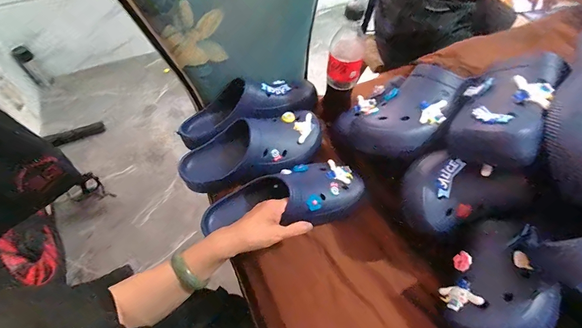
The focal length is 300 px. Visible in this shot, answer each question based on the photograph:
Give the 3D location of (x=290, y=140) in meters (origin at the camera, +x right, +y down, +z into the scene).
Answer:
(-0.001, -0.043, 0.556)

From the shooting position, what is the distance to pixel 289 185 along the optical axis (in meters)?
0.464

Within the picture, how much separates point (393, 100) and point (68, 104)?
5.356 ft

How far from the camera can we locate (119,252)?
1121mm

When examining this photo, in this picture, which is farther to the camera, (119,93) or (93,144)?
(119,93)

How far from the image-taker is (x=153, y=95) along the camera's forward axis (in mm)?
1539

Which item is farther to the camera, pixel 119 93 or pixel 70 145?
pixel 119 93

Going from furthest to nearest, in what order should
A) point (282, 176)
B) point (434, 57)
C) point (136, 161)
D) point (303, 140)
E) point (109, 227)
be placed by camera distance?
1. point (136, 161)
2. point (109, 227)
3. point (434, 57)
4. point (303, 140)
5. point (282, 176)

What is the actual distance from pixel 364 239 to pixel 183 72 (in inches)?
17.68

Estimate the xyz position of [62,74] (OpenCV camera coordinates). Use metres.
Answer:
(-1.201, -0.470, 1.572)

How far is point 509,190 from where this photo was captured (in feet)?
1.301

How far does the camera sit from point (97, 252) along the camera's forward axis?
3.562 ft

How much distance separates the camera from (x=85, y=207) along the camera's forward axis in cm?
116.3

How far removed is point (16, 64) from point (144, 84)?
0.587 metres

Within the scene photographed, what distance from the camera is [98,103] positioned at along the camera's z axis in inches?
58.92

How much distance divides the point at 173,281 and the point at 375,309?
304 mm

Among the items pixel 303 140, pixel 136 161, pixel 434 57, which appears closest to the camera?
pixel 303 140

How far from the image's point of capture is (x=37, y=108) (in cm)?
145.5

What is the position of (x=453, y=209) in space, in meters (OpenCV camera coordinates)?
(0.220, 0.062, 0.404)

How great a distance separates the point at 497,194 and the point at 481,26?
96.3cm

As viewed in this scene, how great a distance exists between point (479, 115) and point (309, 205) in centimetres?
25.8

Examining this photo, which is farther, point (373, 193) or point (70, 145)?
point (70, 145)

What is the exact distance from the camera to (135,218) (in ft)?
3.826
